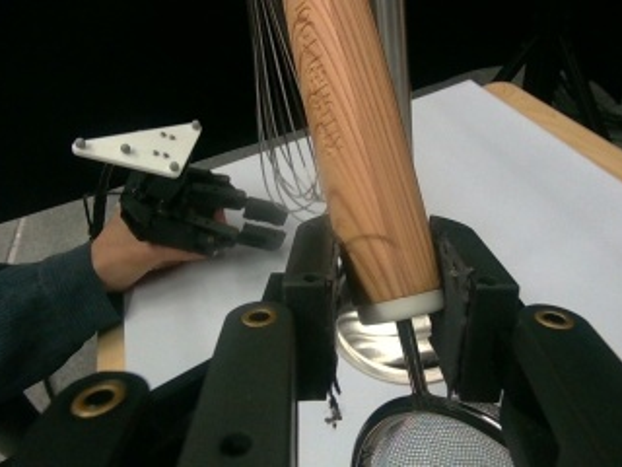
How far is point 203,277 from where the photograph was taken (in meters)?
0.426

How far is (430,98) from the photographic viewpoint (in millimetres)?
563

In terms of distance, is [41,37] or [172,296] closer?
[172,296]

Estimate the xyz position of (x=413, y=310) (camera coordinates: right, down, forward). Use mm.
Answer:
(22, 16, 89)

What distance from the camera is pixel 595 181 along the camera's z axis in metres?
0.401

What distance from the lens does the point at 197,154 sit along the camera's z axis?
1.430 m

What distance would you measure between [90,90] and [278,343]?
4.363 feet

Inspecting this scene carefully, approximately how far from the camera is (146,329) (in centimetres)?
39.6

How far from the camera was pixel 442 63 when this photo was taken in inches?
58.87

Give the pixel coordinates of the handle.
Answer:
(356,166)

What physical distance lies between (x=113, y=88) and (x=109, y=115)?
84 mm

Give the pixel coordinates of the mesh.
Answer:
[434, 442]

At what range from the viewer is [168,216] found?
359mm

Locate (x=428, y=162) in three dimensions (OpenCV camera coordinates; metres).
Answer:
(0.135, -0.081, 0.473)

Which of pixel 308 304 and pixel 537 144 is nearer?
pixel 308 304

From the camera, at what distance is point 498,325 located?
0.242 ft

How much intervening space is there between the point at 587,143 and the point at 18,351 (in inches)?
24.31

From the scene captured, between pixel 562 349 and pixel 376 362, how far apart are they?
0.893ft

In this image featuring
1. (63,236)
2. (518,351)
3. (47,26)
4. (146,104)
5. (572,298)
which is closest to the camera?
(518,351)
